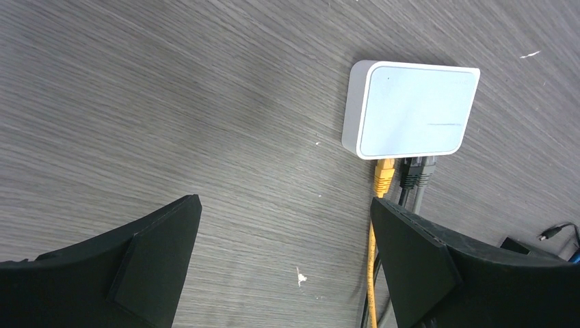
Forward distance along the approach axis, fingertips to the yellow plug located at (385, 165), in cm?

About 6.8cm

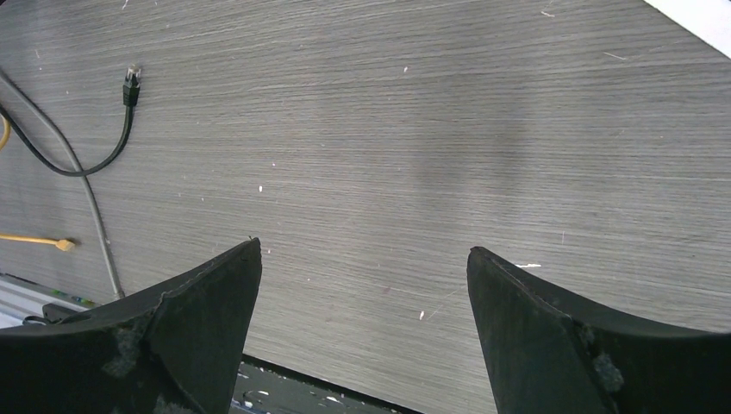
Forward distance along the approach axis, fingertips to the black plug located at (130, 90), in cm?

About 25.9cm

